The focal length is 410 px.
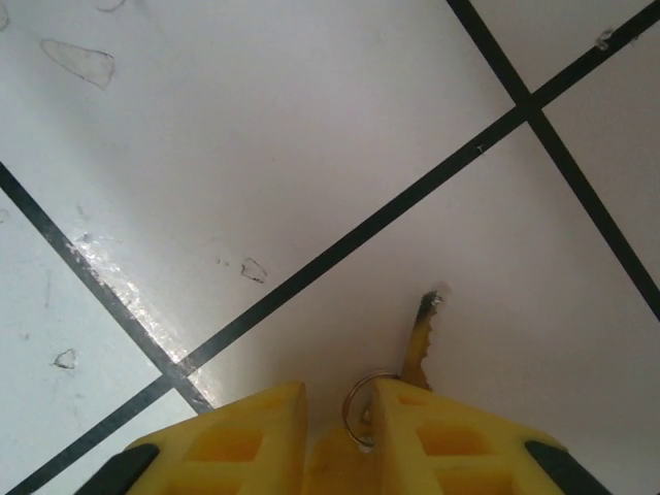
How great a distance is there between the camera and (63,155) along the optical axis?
88mm

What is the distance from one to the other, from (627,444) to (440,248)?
0.226 feet

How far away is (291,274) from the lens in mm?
92

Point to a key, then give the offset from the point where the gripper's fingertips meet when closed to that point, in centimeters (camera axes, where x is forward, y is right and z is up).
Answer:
(421, 345), offset (0.2, 1.9, 1.2)

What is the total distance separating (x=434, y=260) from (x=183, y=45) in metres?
0.07

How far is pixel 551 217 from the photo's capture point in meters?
0.09

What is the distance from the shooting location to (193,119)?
87 mm

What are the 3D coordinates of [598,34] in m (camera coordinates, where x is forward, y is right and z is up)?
(0.087, 0.058, 0.047)

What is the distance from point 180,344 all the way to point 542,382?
0.283ft

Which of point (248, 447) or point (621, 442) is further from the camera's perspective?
point (621, 442)

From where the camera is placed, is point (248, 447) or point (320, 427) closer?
point (248, 447)

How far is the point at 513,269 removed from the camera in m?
0.09

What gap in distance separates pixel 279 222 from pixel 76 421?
6.8cm

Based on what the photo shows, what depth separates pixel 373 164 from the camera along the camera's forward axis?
8.9cm

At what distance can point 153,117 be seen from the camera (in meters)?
0.09

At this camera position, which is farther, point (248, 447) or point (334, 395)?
point (334, 395)

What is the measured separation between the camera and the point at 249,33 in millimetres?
85

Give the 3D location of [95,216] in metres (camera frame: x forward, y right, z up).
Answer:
(0.089, -0.052, 0.008)
